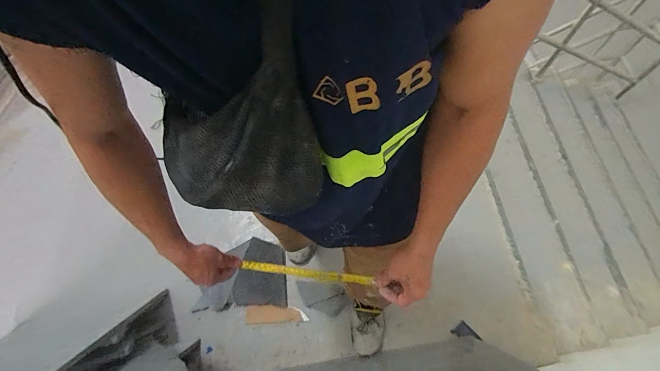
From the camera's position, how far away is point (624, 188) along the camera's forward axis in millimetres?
1905

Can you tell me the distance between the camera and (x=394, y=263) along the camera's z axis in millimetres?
530

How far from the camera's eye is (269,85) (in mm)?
236

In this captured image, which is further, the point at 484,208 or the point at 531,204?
the point at 531,204

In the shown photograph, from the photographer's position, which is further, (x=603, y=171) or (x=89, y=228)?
(x=603, y=171)

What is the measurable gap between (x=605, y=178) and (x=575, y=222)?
0.429 m

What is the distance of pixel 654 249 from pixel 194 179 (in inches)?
94.72

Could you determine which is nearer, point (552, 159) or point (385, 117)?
point (385, 117)

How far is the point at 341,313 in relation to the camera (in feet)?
4.025

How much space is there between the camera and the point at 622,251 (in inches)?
69.46

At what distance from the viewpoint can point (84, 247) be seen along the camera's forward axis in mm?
1423

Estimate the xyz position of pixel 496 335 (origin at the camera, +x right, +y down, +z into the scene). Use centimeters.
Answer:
(57.6, 51.8, 116.7)

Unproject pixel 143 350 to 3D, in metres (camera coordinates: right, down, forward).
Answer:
(-0.570, 0.506, 1.034)

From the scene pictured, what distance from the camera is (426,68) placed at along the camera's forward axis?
0.789ft

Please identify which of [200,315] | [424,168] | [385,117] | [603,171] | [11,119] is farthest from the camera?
[603,171]

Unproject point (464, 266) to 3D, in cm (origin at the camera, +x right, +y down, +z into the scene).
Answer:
(51.9, 31.2, 129.8)

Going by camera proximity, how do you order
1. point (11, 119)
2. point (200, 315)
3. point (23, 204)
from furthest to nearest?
point (11, 119) → point (23, 204) → point (200, 315)

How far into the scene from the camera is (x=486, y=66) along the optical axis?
0.947ft

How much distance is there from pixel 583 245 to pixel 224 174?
1.926m

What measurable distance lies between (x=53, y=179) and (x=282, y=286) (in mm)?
1184

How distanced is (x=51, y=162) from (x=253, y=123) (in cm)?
179.7

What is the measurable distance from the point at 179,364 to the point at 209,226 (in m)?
0.471

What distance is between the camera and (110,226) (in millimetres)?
1564
